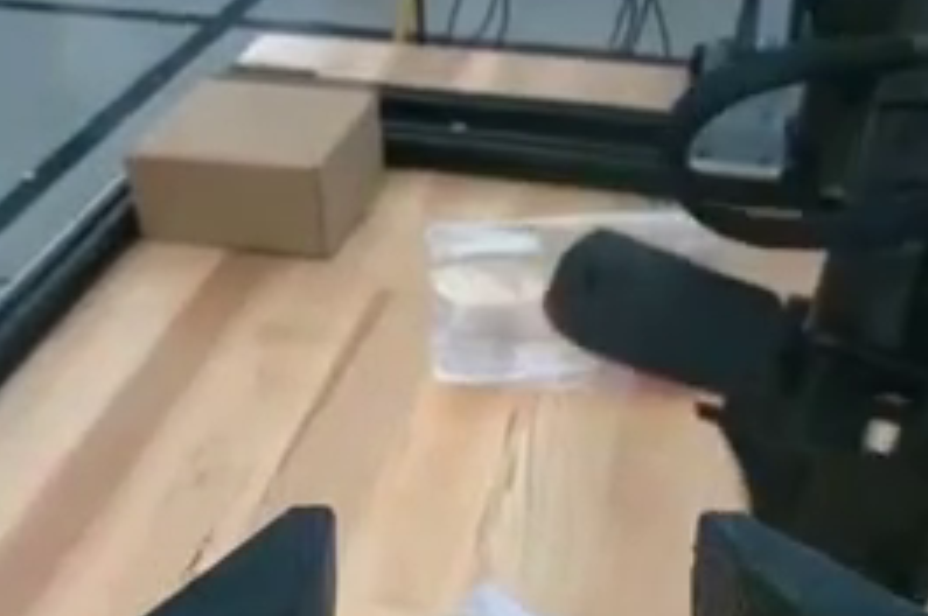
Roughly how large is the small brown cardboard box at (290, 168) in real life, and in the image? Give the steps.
True span ≈ 13.3 cm
Edge pixels: (131, 156), (379, 175)
Apparent span = √((379 − 131)² + (175 − 156)²) = 249 px
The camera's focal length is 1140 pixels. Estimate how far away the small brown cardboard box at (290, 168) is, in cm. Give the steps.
Distance = focal length × true span / apparent span = 1140 × 13.3 / 249 = 60.9 cm
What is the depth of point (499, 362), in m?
0.52
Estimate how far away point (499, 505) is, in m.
0.45
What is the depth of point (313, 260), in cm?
59.2
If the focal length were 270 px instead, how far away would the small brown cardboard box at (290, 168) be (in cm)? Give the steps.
Distance = focal length × true span / apparent span = 270 × 13.3 / 249 = 14.4 cm
